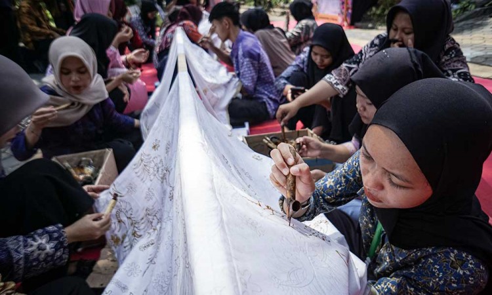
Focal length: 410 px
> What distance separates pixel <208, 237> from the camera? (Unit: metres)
About 0.628 m from the camera.
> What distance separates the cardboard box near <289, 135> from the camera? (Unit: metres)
About 1.748 m from the camera.
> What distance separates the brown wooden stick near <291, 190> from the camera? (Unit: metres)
About 0.831 m from the camera.
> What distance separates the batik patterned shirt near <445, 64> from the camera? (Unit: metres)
About 1.528 m from the camera.
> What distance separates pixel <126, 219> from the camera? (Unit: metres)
About 1.160 m from the camera.
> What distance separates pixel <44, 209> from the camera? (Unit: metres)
About 1.132 m from the camera.
